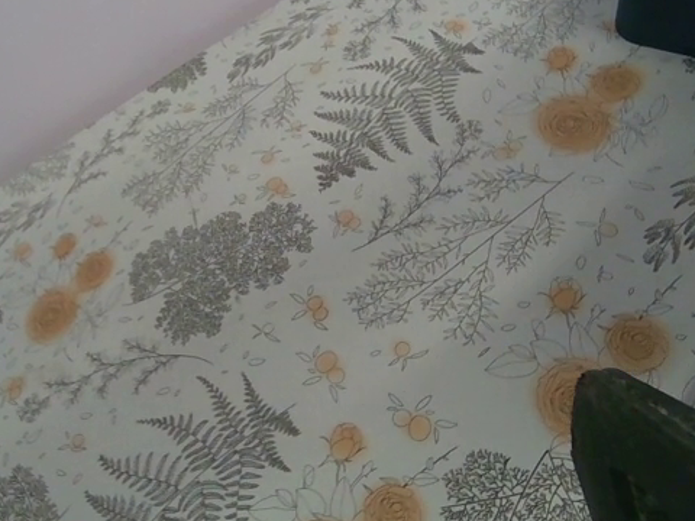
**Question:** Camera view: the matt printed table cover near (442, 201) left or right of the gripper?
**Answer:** right

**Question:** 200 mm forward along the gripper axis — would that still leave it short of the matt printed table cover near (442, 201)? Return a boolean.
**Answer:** true

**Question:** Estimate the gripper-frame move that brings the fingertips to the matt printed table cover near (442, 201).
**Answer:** right 105 mm / down 103 mm / forward 275 mm

